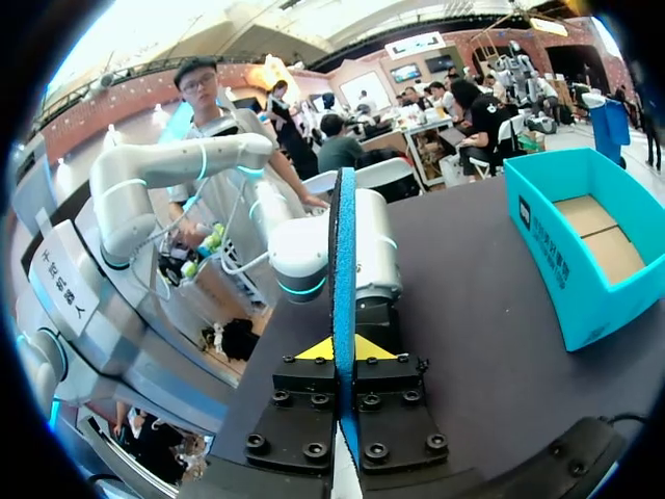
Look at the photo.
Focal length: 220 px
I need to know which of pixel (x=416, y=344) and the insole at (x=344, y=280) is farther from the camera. pixel (x=416, y=344)
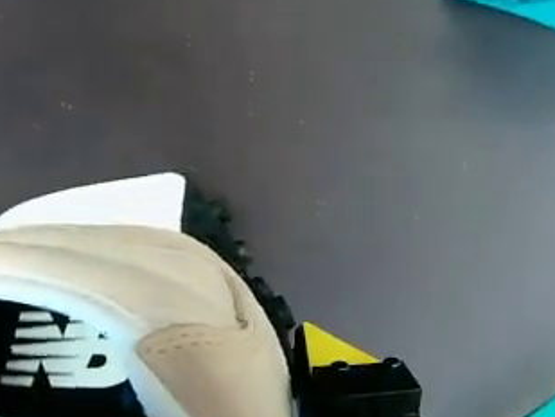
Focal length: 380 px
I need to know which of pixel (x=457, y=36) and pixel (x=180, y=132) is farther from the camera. pixel (x=457, y=36)
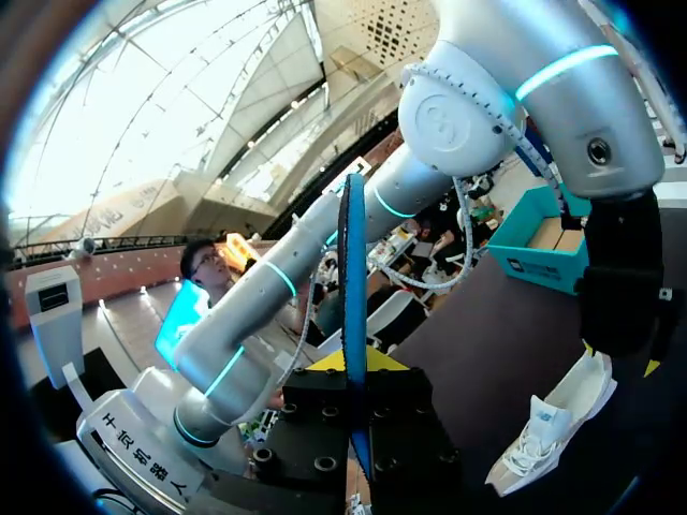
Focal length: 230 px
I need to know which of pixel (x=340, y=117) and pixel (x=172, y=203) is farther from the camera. pixel (x=340, y=117)
